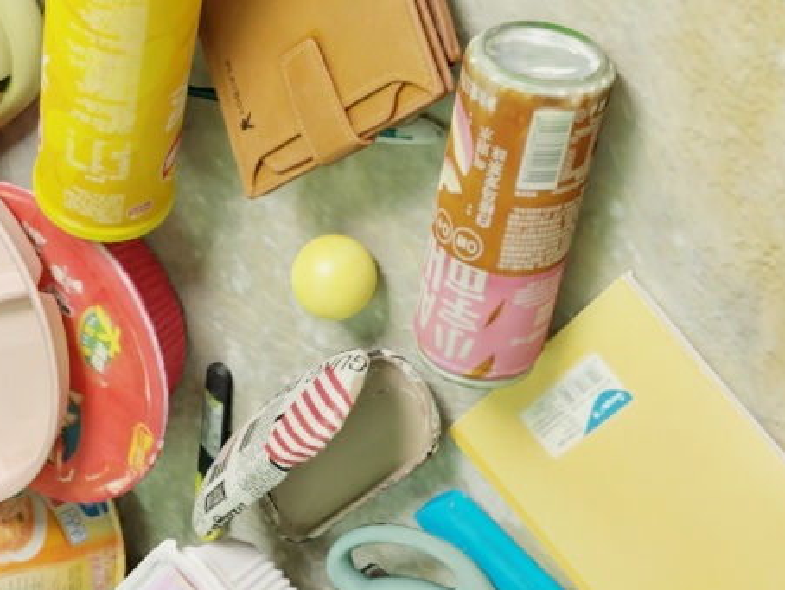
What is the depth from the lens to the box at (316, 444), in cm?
80.1
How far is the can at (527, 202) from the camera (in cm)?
64.9
